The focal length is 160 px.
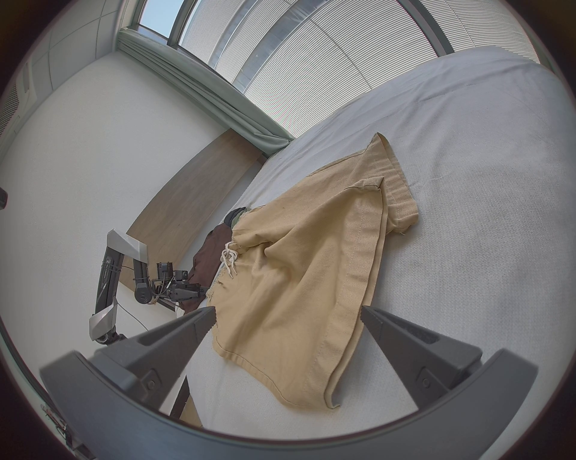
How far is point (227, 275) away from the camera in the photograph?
0.396 m

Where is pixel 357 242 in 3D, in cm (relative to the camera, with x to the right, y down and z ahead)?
(6.8, 1.1, 14.1)

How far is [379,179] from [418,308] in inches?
4.79

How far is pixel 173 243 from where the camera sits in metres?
0.854

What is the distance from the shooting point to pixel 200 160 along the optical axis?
1045 mm

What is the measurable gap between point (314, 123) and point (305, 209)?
3.767 ft

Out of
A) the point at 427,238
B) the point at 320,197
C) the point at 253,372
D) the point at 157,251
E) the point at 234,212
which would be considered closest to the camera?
the point at 427,238

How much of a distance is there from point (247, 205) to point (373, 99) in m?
0.736

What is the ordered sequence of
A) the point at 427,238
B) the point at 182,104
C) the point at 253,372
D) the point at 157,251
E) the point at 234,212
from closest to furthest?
1. the point at 427,238
2. the point at 253,372
3. the point at 234,212
4. the point at 157,251
5. the point at 182,104

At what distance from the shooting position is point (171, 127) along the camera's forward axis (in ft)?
3.030

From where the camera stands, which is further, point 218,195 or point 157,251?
point 218,195

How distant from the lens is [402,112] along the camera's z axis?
260mm

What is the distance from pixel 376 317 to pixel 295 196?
0.288 metres

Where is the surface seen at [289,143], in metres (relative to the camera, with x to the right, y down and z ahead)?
(0.022, -0.718, 1.175)

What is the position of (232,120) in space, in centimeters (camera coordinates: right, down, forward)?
(-45.6, -92.3, 109.3)

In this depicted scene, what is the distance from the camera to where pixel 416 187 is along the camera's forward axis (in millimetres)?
147

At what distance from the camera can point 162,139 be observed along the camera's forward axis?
0.882 meters

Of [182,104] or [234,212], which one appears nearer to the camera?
[234,212]

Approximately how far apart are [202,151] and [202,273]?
1.040 metres

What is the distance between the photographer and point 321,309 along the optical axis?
14.9 cm

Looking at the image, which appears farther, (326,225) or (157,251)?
(157,251)

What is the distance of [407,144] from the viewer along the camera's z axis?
0.197 m

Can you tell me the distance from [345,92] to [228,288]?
4.231 ft
